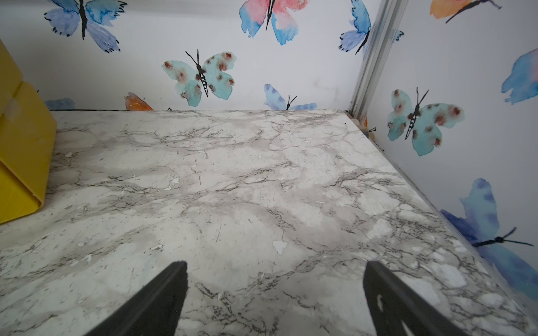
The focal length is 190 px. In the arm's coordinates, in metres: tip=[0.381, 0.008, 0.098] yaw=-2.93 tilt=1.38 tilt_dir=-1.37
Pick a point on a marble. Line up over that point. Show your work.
Marble: at (268, 196)
Where the gripper would land: (263, 329)
Offset right in the picture ≈ 0.000 m
Offset up in the picture ≈ 0.131 m
Picture right, in the arm's axes = (cos(yaw), sin(yaw)) = (cos(-2.93), sin(-2.93)) = (-0.978, -0.210)
Picture up, in the arm's axes = (-sin(yaw), cos(yaw)) = (0.210, -0.978)
Move = offset right · picture right + offset up · picture up = 0.000 · (-0.978, -0.210) + 0.131 · (0.210, -0.978) = (0.028, -0.128) m
New position = tip + move = (0.381, 0.008) + (0.028, -0.128) = (0.409, -0.120) m
Length of the move = √(0.028² + (-0.128)²) = 0.131 m
Already lined up (within 0.02 m)? 0.131 ≥ 0.02, so no
